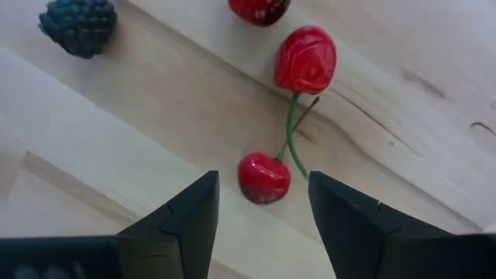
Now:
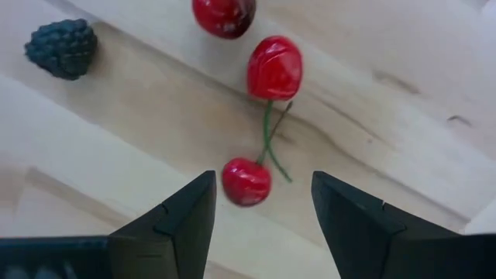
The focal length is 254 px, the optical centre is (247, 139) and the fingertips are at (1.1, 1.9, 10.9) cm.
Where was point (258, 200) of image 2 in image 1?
[275, 198]
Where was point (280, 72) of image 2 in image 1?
[313, 64]
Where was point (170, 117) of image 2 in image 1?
[187, 106]
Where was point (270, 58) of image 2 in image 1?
[304, 49]
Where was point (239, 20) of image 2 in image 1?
[273, 7]
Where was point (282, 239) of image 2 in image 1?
[294, 240]
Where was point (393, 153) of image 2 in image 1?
[414, 157]
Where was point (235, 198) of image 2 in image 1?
[252, 194]
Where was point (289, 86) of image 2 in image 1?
[320, 79]
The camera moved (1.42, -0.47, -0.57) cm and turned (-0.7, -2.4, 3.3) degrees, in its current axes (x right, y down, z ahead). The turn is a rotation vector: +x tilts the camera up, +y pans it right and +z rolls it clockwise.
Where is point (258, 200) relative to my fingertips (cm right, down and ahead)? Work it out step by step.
Same point in image 1: (275, 198)
Lens distortion: small
Corrected for the turn = (275, 198) rotated by (0.7, 2.4, -3.3) degrees = (289, 193)
Parallax in x = 289 − 258 = 31 px
Pixels from centre = 289 − 247 = 42 px
Depth = (focal length × move right − pixels from centre × move ahead) / parallax = (254 × 1.42 − 42 × (-0.57)) / 31 = (360.68 − (-23.94)) / 31 = 384.62 / 31 = 12.4 cm
Right of the camera = (x − centre x) × depth / focal length = (258 − 247) × 12.4 / 254 = 0.5 cm
Down from the camera = (y − centre y) × depth / focal length = (200 − 139) × 12.4 / 254 = 3.0 cm
Offset = (right, down, depth) − fingertips = (0.5, 3.0, 12.4) − (1.1, 1.9, 10.9) = (-0.6, 1.1, 1.5) cm
Is that point where the fingertips would close? maybe
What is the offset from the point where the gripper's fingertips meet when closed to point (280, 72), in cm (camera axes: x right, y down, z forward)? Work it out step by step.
Same point in image 1: (313, 64)
Lens distortion: small
Corrected for the turn = (313, 64) rotated by (0.7, 2.4, -3.3) degrees = (320, 56)
Parallax in x = 320 − 280 = 40 px
Pixels from centre = 320 − 247 = 73 px
Depth = (focal length × move right − pixels from centre × move ahead) / parallax = (254 × 1.42 − 73 × (-0.57)) / 40 = (360.68 − (-41.61)) / 40 = 402.29 / 40 = 10.1 cm
Right of the camera = (x − centre x) × depth / focal length = (280 − 247) × 10.1 / 254 = 1.3 cm
Down from the camera = (y − centre y) × depth / focal length = (72 − 139) × 10.1 / 254 = -2.7 cm
Offset = (right, down, depth) − fingertips = (1.3, -2.7, 10.1) − (1.1, 1.9, 10.9) = (0.2, -4.6, -0.8) cm
Is that point where the fingertips would close? no
